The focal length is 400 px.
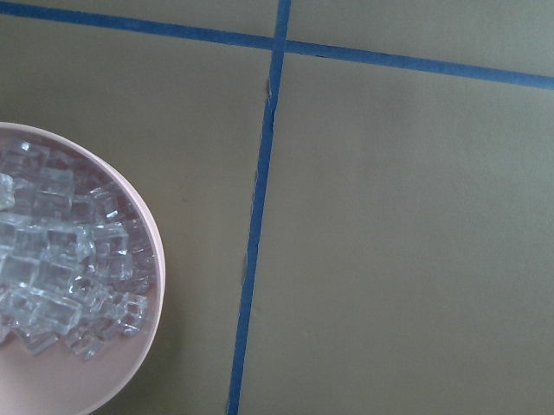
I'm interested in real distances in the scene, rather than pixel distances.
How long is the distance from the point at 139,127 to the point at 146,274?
125 mm

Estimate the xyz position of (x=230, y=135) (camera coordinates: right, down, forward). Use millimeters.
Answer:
(-40, -60, 339)

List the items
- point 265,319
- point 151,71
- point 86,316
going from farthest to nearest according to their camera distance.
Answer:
point 265,319, point 151,71, point 86,316

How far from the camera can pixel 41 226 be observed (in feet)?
0.93

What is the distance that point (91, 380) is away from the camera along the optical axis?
29.8 cm

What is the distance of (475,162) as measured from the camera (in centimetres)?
34.6

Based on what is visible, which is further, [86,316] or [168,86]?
[168,86]

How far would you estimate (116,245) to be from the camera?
29.0 centimetres

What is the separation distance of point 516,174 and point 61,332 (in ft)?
1.28

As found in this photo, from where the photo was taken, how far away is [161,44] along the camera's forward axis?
1.085 feet

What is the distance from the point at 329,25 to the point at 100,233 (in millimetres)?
244

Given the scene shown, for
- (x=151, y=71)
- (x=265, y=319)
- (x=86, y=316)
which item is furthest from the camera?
(x=265, y=319)

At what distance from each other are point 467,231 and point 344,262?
0.11 m

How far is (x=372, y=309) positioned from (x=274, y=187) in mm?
140

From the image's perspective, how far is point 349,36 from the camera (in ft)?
1.09

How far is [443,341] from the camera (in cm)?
36.2

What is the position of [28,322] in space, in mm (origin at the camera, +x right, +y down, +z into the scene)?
(-183, 85, 293)

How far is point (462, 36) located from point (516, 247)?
0.620ft

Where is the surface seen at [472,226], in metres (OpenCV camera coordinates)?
(0.171, 0.017, 0.352)

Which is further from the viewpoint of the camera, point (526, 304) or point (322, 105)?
point (526, 304)

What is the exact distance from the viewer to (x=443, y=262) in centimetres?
35.5

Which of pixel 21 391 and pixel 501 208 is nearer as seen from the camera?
pixel 21 391

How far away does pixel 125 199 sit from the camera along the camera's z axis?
289mm
